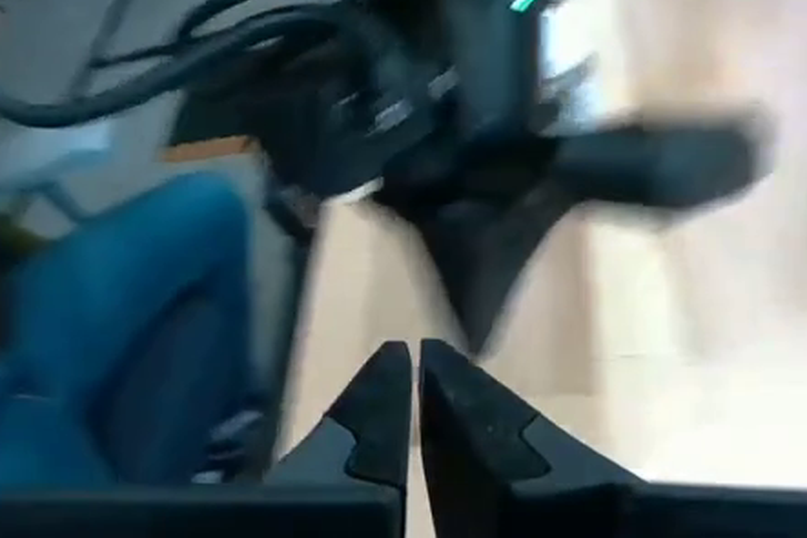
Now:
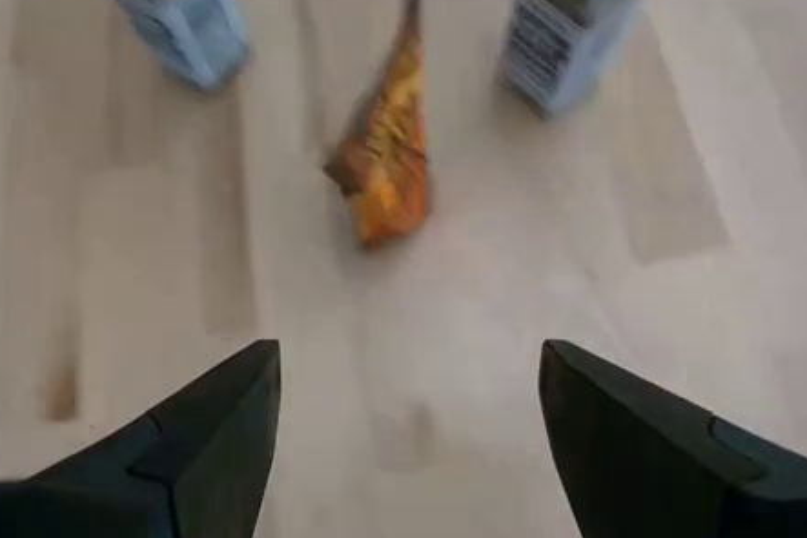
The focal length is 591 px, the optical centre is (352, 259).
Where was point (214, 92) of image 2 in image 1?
hidden
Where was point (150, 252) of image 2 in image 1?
hidden
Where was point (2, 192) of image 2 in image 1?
[375, 253]
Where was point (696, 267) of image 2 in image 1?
out of view
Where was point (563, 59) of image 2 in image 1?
out of view
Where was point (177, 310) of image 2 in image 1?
[523, 365]
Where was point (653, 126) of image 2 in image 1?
out of view
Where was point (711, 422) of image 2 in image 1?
on the gripper
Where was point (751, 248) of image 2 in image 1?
out of view
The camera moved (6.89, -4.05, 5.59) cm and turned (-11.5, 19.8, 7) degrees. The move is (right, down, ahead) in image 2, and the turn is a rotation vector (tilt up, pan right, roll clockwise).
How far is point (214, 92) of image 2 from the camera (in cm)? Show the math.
Same point in image 1: hidden, so can't triangulate
Depth ≈ 33.8 cm
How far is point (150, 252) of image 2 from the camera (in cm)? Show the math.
Same point in image 1: hidden, so can't triangulate
Depth ≈ 31.1 cm
